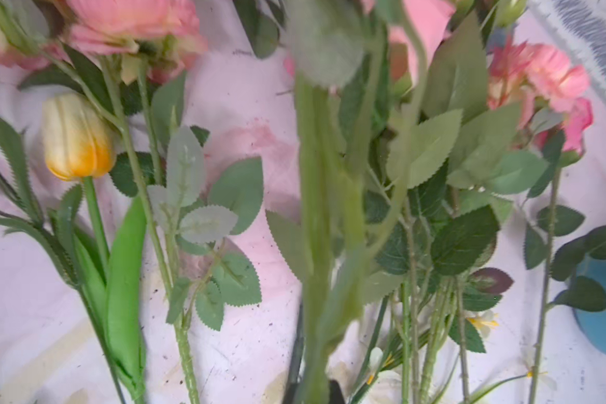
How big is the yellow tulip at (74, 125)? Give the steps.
Real span ≈ 4.3 cm
Edge pixels: (68, 93), (84, 178)
Span in the image = sqrt((84 - 68)^2 + (178 - 93)^2) = 86 px
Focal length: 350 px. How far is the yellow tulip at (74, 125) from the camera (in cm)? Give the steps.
Depth = focal length * real span / span in the image = 350 * 4.3 / 86 = 17.5 cm
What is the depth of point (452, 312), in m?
0.259
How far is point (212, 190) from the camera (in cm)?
22.4
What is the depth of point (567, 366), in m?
0.321
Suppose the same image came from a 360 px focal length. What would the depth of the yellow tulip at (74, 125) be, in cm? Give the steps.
Depth = focal length * real span / span in the image = 360 * 4.3 / 86 = 18.0 cm
